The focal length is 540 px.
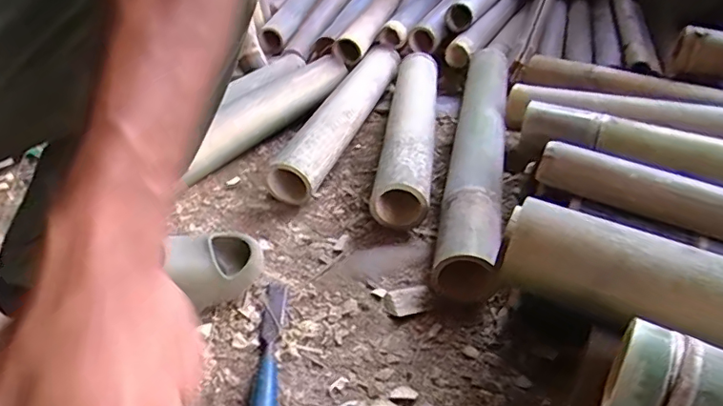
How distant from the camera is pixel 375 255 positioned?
2.197 ft

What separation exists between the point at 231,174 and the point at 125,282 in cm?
63.5

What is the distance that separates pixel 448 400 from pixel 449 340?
0.072m

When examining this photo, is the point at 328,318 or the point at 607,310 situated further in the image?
the point at 328,318

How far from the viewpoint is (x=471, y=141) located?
2.681ft

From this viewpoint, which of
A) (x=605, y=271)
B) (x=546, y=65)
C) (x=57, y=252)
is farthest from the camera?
(x=546, y=65)

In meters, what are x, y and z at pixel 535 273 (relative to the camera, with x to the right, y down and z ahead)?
(0.144, 0.058, 0.446)

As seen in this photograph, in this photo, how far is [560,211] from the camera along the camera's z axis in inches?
17.59

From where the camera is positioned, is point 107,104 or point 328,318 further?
point 328,318

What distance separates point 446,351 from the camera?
57.6cm

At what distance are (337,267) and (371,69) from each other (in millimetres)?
503

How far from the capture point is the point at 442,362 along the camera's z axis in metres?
0.565

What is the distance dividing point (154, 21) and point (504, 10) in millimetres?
1137

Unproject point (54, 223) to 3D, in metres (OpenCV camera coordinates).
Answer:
(-0.130, 0.009, 0.229)

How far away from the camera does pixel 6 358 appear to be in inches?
8.57

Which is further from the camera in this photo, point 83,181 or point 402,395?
point 402,395

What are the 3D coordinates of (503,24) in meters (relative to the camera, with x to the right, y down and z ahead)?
(0.336, -0.424, 1.277)

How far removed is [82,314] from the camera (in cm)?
22.3

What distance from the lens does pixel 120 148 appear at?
238 mm

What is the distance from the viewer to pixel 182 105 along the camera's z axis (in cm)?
25.7

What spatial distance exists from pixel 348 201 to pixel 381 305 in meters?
0.219

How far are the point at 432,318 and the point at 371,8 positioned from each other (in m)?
0.886

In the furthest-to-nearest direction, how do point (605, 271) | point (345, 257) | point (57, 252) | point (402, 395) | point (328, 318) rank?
point (345, 257) → point (328, 318) → point (402, 395) → point (605, 271) → point (57, 252)
